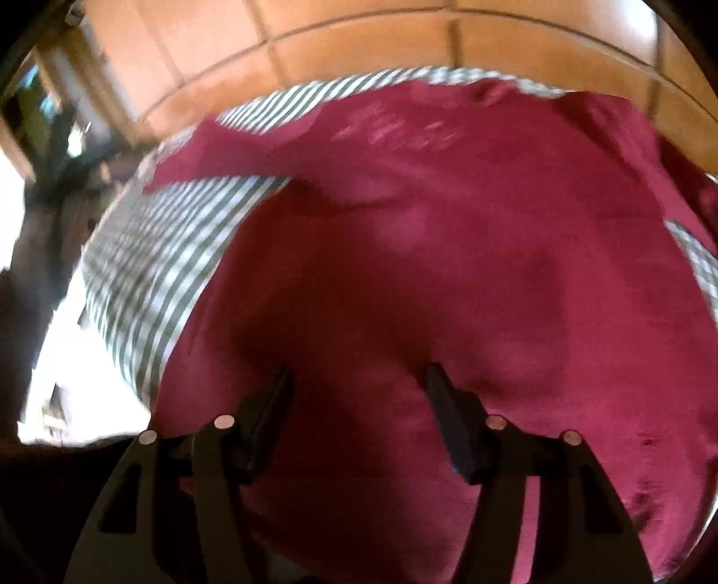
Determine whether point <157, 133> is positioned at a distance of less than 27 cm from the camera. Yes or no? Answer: No
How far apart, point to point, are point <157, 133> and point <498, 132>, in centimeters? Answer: 107.9
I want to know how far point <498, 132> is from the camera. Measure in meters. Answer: 0.197
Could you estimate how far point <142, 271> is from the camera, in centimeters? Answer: 27.6
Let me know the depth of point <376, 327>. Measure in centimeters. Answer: 13.6
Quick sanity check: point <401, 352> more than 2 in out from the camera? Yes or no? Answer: Yes
